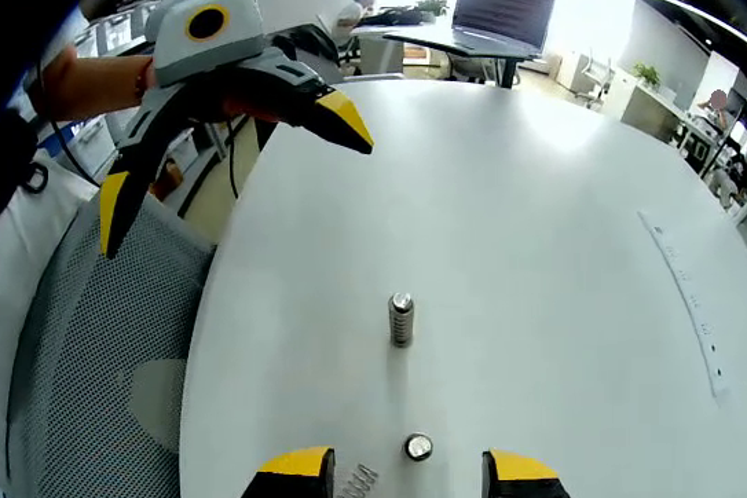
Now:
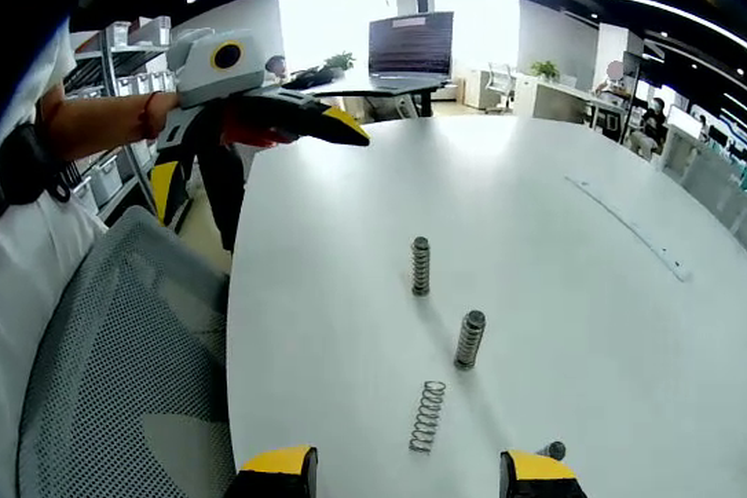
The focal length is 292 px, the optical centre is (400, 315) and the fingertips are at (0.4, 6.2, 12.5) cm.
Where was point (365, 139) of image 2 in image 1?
[367, 144]
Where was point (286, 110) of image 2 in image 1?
[281, 90]
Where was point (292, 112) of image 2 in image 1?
[287, 93]
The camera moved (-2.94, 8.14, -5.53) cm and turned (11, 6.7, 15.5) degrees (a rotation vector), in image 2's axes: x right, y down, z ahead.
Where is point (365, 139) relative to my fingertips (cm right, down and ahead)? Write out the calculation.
In image 1: (367, 144)
Lens distortion: too large to triangulate
Depth: about 19.8 cm
Right of the camera: about -2.7 cm
Down from the camera: about -13.8 cm
Offset = (right, down, depth) - fingertips = (-2.7, -13.8, 19.8) - (0.4, 6.2, 12.5) = (-3.1, -20.0, 7.3) cm
If I closed now, would that point be between the fingertips? no
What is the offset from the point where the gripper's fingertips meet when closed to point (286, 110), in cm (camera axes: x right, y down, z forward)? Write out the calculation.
In image 1: (281, 90)
Lens distortion: too large to triangulate
Depth: about 18.2 cm
Right of the camera: about -9.2 cm
Down from the camera: about -16.7 cm
Offset = (right, down, depth) - fingertips = (-9.2, -16.7, 18.2) - (0.4, 6.2, 12.5) = (-9.6, -22.9, 5.7) cm
If I closed now, would that point be between the fingertips? no
